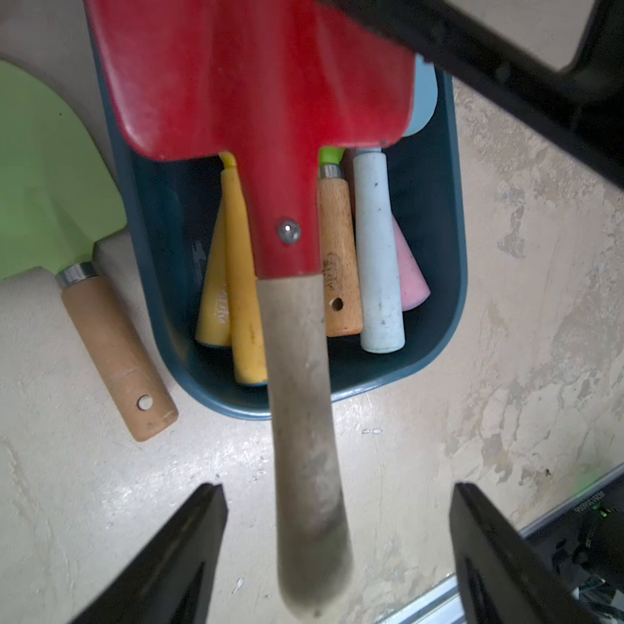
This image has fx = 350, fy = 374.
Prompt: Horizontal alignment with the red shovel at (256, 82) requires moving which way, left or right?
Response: Left.

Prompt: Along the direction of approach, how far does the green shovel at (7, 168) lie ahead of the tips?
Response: Approximately 0.11 metres.

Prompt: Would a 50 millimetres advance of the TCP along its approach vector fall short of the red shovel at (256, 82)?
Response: No.

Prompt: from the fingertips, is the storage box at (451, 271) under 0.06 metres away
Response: No.

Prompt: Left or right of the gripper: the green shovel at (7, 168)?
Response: Left.

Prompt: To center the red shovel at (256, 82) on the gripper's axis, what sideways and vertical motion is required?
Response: 0.02 metres left, then 0.09 metres up.

